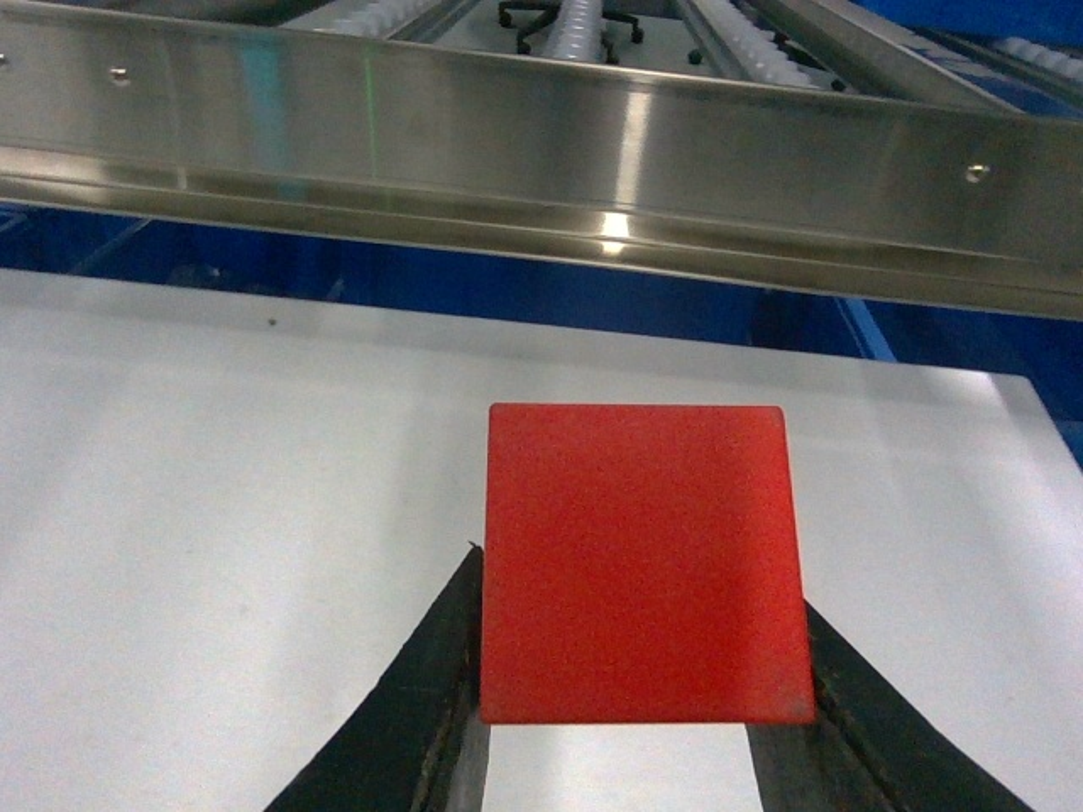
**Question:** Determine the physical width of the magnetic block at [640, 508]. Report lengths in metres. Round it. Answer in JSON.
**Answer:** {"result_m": 0.03}

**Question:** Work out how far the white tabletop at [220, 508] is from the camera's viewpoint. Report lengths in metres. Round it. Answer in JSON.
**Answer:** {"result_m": 0.34}

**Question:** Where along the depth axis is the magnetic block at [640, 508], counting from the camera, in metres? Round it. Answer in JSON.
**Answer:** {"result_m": 0.08}

